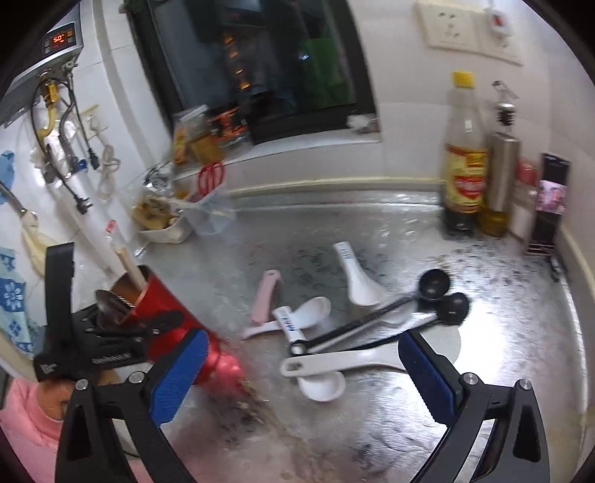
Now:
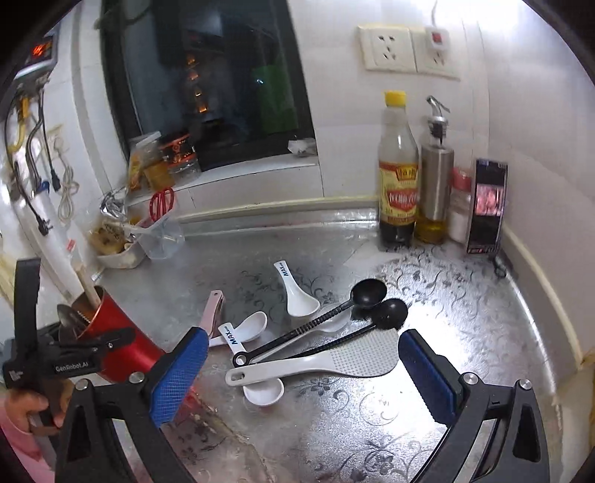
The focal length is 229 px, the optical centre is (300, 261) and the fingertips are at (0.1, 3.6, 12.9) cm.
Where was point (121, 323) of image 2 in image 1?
[168, 305]
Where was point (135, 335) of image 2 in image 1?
[184, 318]
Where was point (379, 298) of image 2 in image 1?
[443, 291]
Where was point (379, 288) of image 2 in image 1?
[444, 280]
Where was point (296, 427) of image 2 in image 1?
[350, 423]
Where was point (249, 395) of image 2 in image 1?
[304, 387]
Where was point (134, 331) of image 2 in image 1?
[182, 313]
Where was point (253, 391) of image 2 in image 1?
[310, 384]
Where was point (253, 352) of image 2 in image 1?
[313, 341]
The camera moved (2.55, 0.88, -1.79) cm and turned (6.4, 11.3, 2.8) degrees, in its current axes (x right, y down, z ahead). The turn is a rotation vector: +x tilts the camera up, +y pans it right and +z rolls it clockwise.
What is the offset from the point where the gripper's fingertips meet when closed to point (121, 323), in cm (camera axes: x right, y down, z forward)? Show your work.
Match in image 1: (168, 305)
Lens distortion: too large to triangulate
Depth: about 18.1 cm
Right of the camera: about -19.1 cm
Down from the camera: about 6.7 cm
From the fingertips = (right, down, depth) - fingertips = (-19.1, 6.7, 18.1) - (0.1, 3.6, 12.9) = (-19.2, 3.1, 5.2) cm
Is that point where the fingertips would close? no
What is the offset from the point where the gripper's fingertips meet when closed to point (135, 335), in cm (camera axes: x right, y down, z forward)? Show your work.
Match in image 1: (184, 318)
Lens distortion: too large to triangulate
Depth: about 19.8 cm
Right of the camera: about -18.6 cm
Down from the camera: about 8.4 cm
From the fingertips = (right, down, depth) - fingertips = (-18.6, 8.4, 19.8) - (0.1, 3.6, 12.9) = (-18.7, 4.8, 6.9) cm
Is that point where the fingertips would close? no
